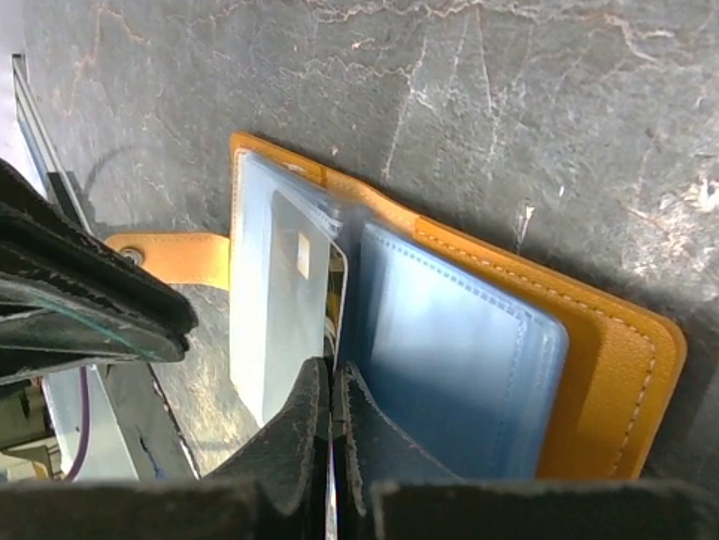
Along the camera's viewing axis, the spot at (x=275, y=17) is 17.6 centimetres out.
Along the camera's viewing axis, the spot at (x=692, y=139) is 8.7 centimetres out.
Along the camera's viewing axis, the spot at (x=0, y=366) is 16.4 centimetres out.
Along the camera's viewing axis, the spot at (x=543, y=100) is 10.6 centimetres out.
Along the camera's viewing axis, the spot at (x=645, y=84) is 9.2 centimetres out.
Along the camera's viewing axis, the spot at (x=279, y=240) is 16.9 centimetres out.
